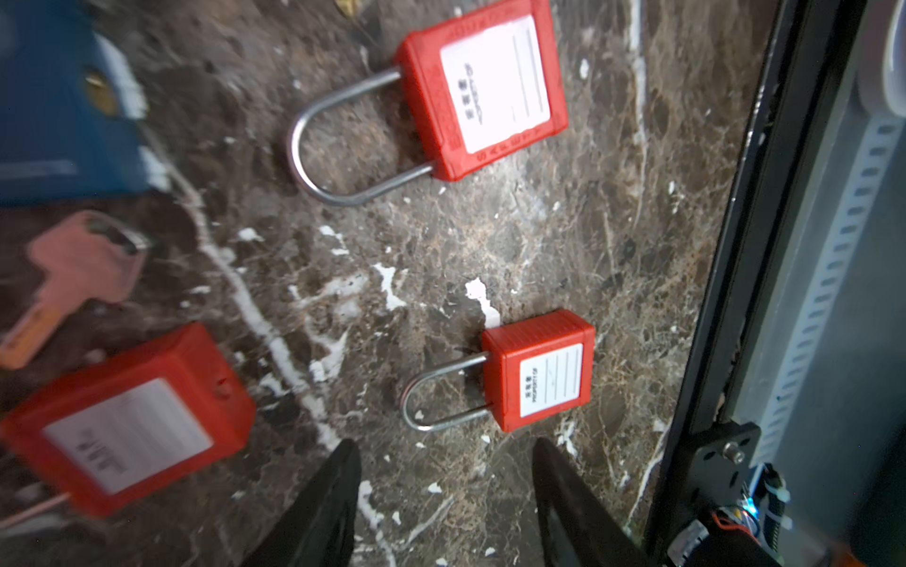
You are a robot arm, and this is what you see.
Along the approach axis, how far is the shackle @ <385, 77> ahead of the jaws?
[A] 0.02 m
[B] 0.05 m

B

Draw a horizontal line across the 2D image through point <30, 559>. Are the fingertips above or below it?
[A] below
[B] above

B

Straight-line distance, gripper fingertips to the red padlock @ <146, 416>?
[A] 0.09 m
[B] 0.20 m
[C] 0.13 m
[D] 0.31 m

A

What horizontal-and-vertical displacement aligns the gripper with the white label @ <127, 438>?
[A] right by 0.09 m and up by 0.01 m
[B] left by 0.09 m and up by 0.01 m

B

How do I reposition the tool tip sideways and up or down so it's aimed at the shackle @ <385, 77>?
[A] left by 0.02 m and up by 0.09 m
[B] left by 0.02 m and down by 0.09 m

A

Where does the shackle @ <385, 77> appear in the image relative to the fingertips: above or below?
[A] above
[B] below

A

